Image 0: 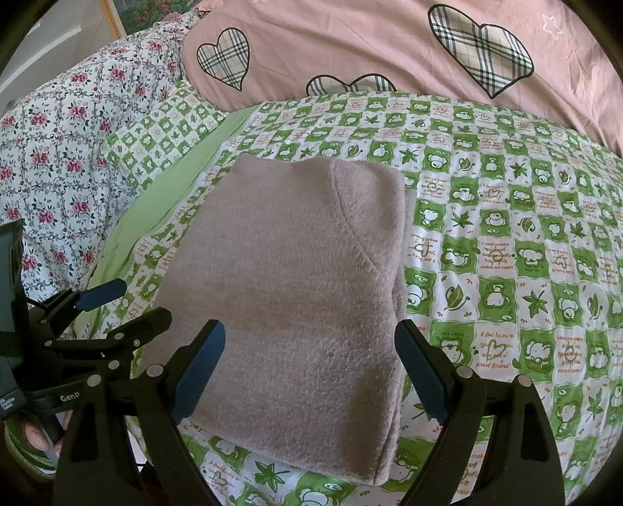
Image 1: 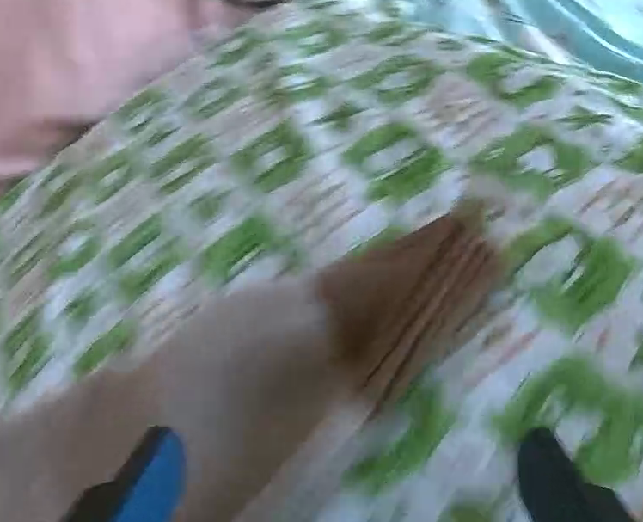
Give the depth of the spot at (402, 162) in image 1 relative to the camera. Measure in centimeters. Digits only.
23.9
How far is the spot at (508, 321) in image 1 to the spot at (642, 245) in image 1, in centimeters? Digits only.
5.8
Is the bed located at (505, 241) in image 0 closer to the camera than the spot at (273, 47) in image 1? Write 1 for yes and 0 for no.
1
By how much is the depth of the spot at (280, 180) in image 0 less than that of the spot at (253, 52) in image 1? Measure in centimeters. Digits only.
7.6
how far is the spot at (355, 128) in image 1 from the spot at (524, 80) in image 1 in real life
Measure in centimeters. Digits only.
9.2
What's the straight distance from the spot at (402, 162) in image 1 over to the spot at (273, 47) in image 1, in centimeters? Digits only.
16.7
